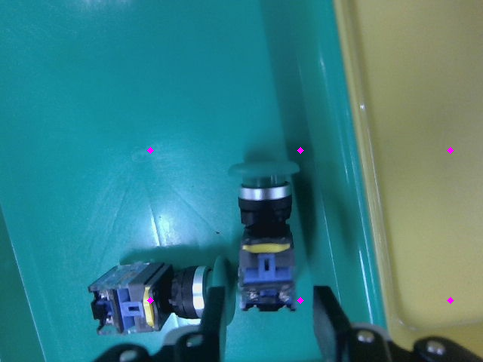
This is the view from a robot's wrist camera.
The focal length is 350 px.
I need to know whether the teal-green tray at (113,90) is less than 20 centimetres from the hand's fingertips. Yes.
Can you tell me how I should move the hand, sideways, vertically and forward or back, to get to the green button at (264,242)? Left by 0.1 centimetres; up by 2.4 centimetres; forward by 2.3 centimetres.
